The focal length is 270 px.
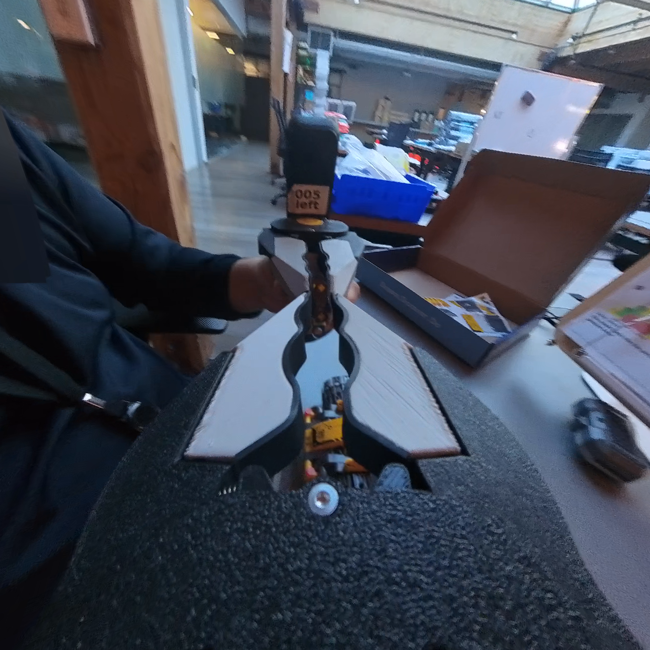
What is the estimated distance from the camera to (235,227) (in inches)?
104.89

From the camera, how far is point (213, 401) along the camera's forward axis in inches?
3.00

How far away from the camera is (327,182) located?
253 millimetres

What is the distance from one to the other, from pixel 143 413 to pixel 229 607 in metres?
0.26

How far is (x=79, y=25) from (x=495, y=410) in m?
1.01

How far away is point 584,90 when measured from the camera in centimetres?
224.7

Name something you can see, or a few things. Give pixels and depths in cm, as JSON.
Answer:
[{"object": "open cardboard box", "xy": [492, 281], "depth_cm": 59.9}]

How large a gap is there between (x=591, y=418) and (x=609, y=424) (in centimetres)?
1.7

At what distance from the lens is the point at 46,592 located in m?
0.17

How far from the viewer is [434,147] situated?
131.67 inches

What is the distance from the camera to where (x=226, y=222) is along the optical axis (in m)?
2.73

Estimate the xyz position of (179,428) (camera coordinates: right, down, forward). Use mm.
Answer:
(-37, 26, 69)

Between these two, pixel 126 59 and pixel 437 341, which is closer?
pixel 437 341

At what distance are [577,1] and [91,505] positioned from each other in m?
8.75

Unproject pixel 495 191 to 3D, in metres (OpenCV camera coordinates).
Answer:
(0.397, -0.311, 0.634)

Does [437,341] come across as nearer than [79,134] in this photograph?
Yes

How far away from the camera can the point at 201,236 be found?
93.25 inches

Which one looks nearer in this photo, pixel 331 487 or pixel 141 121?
pixel 331 487
